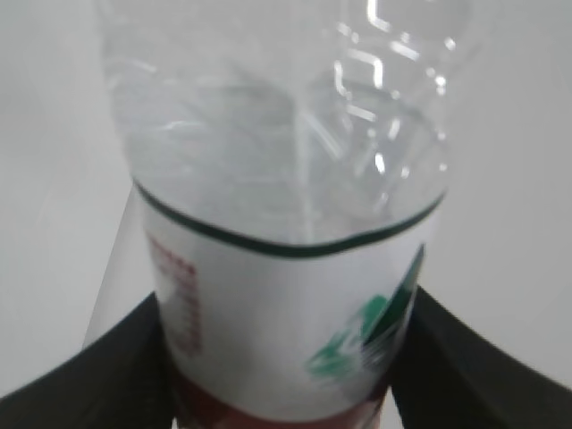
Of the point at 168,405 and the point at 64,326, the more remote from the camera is the point at 64,326.
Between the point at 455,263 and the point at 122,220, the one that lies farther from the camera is the point at 122,220.
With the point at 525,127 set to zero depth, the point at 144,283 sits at 7 centimetres.
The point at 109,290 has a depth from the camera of 48 centimetres.
